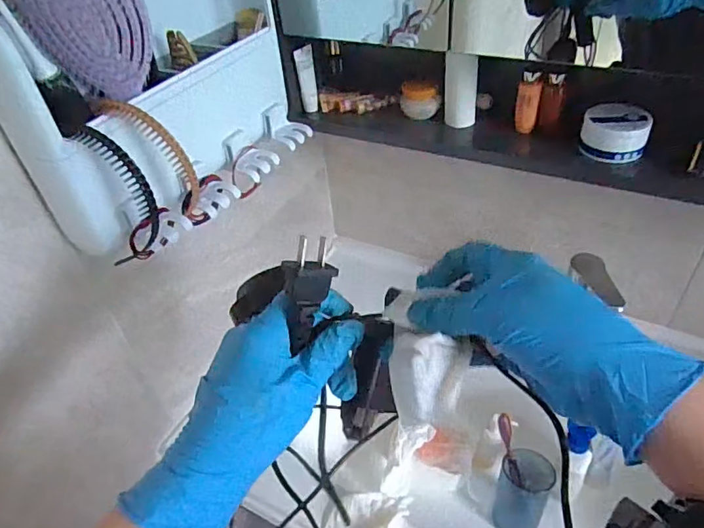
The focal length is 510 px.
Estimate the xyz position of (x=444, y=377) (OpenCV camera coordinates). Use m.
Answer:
(0.052, 0.063, 0.284)

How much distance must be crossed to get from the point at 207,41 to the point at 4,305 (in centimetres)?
35.3

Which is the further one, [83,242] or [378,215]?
[378,215]

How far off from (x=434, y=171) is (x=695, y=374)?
0.671 m

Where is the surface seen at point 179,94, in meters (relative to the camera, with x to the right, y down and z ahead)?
(-0.170, -0.167, 0.502)

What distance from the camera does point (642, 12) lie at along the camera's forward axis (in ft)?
2.397

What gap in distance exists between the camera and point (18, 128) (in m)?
0.427

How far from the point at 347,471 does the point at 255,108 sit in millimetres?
540

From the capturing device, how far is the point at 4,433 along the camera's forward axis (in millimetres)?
514

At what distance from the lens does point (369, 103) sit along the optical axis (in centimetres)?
71.9

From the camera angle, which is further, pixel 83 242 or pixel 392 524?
pixel 392 524

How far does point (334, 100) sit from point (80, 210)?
400 mm

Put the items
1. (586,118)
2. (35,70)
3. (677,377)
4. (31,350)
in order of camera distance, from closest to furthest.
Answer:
(677,377), (35,70), (31,350), (586,118)

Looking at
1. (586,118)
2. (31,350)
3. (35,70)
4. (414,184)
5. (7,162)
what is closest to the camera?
(35,70)

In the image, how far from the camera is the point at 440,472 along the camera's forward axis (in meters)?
0.779

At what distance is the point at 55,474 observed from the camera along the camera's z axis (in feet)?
1.870

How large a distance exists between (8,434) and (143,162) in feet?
1.015

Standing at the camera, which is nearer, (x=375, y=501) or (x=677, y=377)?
(x=677, y=377)

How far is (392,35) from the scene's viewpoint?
0.825m

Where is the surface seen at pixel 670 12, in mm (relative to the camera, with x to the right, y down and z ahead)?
(442, -350, 711)

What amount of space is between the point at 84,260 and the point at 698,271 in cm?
78.8

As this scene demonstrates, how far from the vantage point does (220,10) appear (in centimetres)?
59.0

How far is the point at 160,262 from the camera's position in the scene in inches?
25.72
